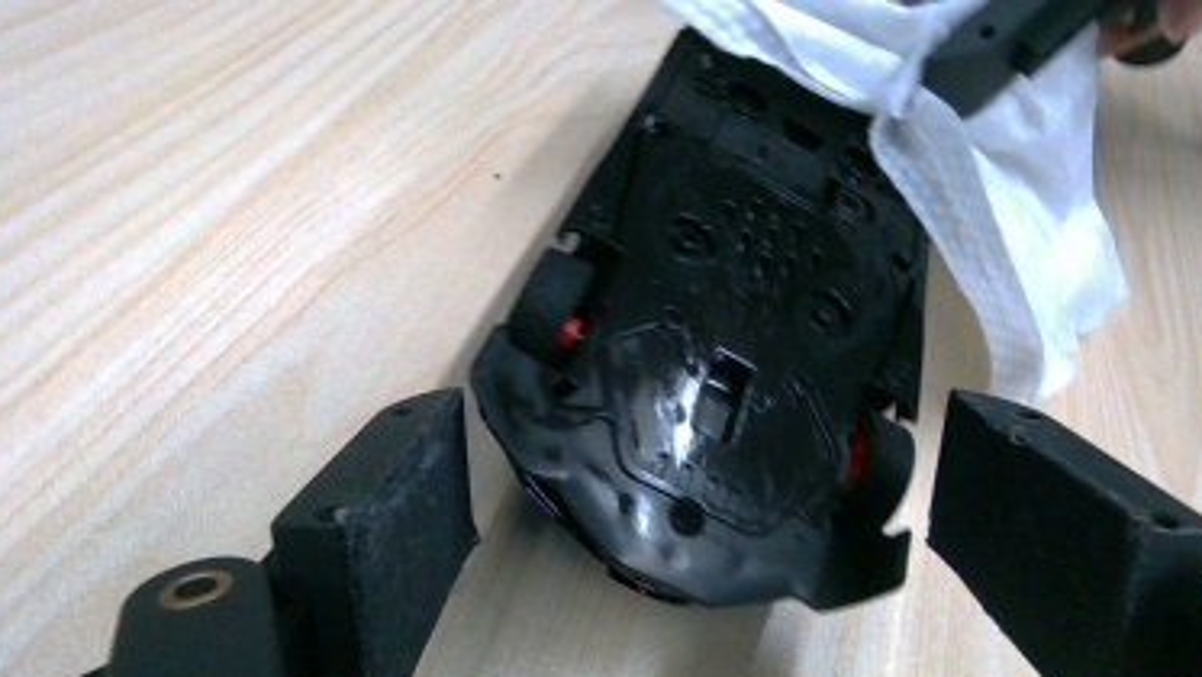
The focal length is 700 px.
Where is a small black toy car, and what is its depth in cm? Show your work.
Position in the image: (694, 365)
Opposite edges: (561, 235), (910, 454)
Size in pixels = sqrt((910 - 561)**2 + (454 - 235)**2) = 412 px
Real size ~ 5.7 cm
Depth = focal length * real size / size in pixels = 700 * 5.7 / 412 = 9.7 cm
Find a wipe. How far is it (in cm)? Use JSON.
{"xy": [990, 172], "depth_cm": 14.3}
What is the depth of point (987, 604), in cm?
8.6
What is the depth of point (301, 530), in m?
0.063
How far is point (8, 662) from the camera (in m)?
0.092
